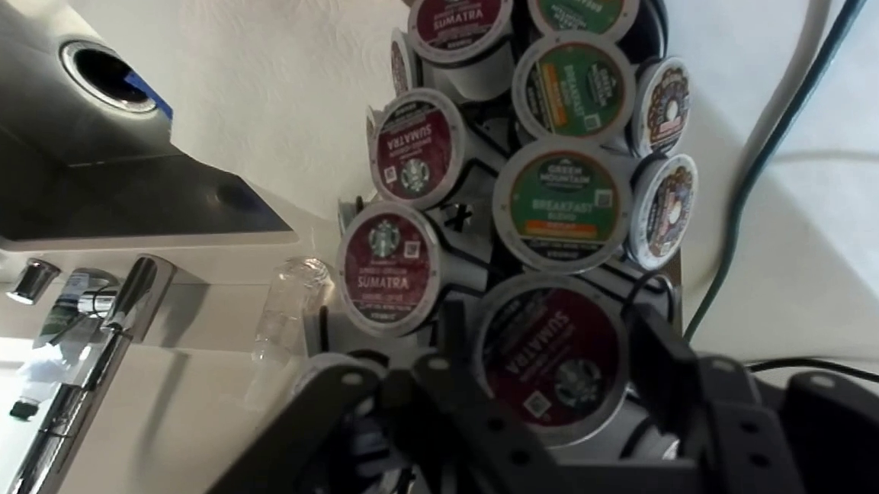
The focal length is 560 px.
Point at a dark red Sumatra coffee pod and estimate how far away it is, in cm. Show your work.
Position in the image: (552, 354)
Opposite edges: (488, 293), (618, 409)
Span in the image = sqrt((618 - 488)^2 + (409 - 293)^2) = 174 px
True span: about 5.0 cm
Distance = focal length * true span / span in the image = 560 * 5.0 / 174 = 16.1 cm
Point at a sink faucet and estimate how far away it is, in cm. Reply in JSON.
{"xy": [79, 412], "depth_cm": 52.8}
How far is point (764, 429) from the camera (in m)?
0.10
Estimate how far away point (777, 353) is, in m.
0.65
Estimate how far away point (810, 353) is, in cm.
63.3
